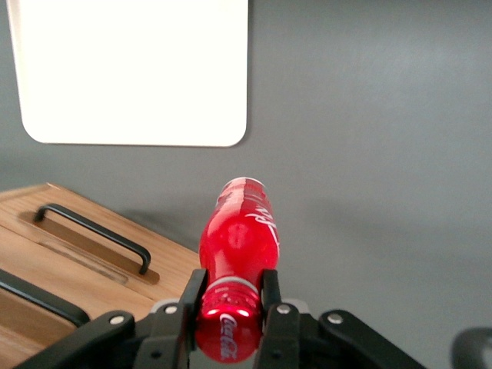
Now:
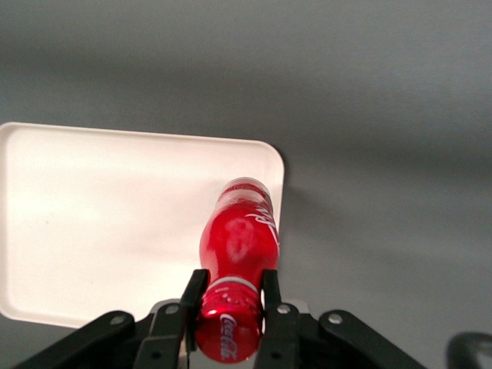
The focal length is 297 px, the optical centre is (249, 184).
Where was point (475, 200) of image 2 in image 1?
[392, 11]
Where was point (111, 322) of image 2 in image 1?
on the gripper
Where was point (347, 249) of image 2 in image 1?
[299, 60]
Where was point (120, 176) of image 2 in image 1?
[117, 16]
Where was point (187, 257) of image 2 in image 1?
[176, 79]
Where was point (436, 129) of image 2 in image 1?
out of view
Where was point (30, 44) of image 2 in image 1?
out of view
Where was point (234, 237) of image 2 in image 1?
moved
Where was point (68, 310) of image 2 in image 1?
[84, 135]
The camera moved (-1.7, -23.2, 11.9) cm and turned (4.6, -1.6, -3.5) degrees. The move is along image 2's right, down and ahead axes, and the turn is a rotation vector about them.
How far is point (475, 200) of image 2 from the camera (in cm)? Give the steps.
Same point in image 1: (392, 11)
Lens distortion: small
Without the rotation = (392, 11) rotated by (-4.6, 1.6, 3.5) degrees = (406, 48)
Disparity in y = 48 - 200 = -152 px
Pixels from centre = 48 - 184 = -136 px
Depth = (focal length * move down - pixels from centre * move ahead) / disparity = (297 * (-23.2) - (-136) * 11.9) / (-152) = (-6890.4 - (-1618.4)) / (-152) = -5272 / (-152) = 34.7 cm
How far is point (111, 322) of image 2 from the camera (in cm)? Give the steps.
Same point in image 1: it moves with the camera, so can't triangulate
Depth by eye: about 10.4 cm
